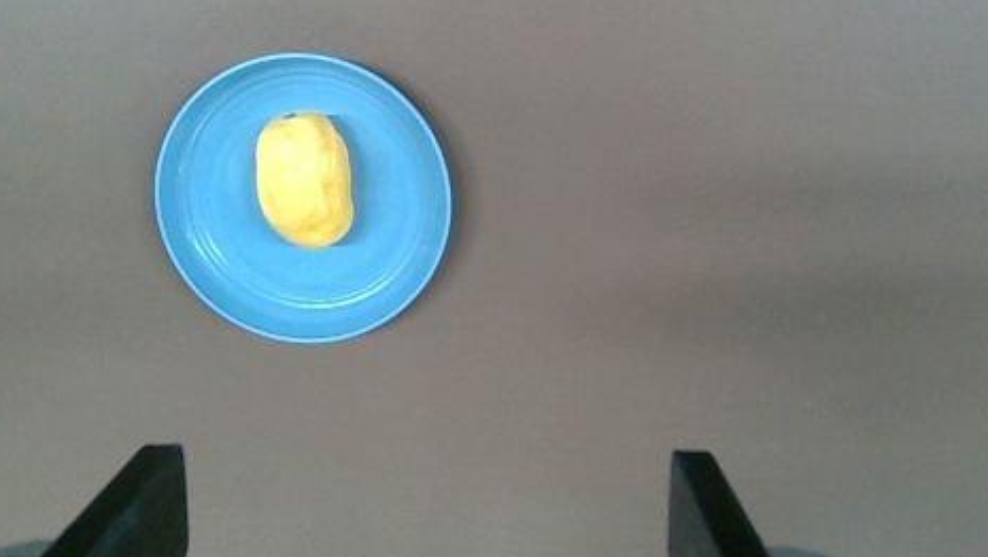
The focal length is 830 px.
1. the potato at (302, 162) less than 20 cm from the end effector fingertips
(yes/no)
No.
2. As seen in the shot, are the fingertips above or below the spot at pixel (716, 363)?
Below.
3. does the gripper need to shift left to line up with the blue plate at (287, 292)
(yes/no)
Yes.
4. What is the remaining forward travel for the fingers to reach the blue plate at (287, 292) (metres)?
0.407
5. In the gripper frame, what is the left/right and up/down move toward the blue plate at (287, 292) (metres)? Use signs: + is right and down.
(-0.127, 0.075)
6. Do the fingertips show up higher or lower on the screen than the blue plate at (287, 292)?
Lower.
